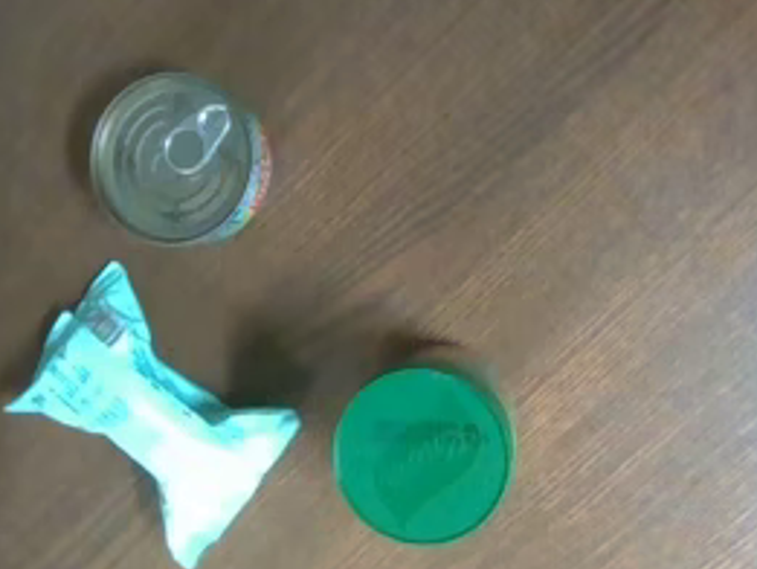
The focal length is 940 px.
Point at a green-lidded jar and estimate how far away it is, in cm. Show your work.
Pixel: (427, 422)
Opposite edges: (424, 358), (424, 544)
Span in the image = 544 - 358 = 186 px
Physical span ≈ 6.8 cm
Distance from the camera = focal length * physical span / span in the image = 940 * 6.8 / 186 = 34.4 cm
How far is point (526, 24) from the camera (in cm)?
41.8
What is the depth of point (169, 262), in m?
0.451
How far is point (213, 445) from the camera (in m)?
0.411
